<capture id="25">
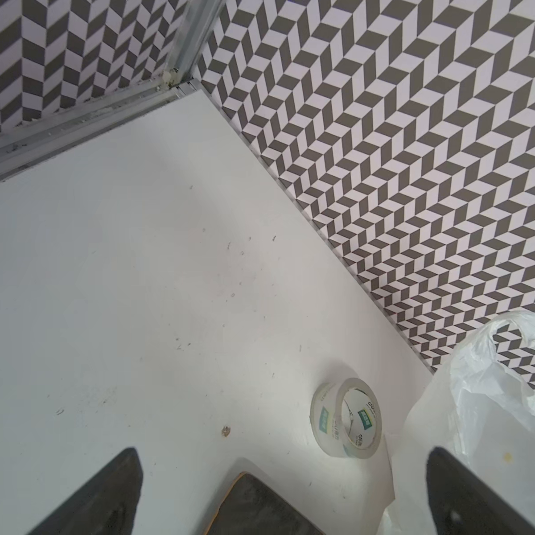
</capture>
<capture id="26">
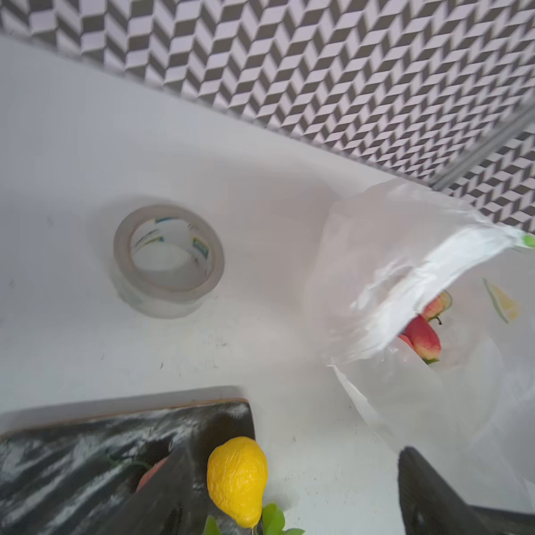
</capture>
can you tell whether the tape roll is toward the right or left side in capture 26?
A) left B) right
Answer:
A) left
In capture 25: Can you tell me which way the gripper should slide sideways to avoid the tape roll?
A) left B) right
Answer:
A) left
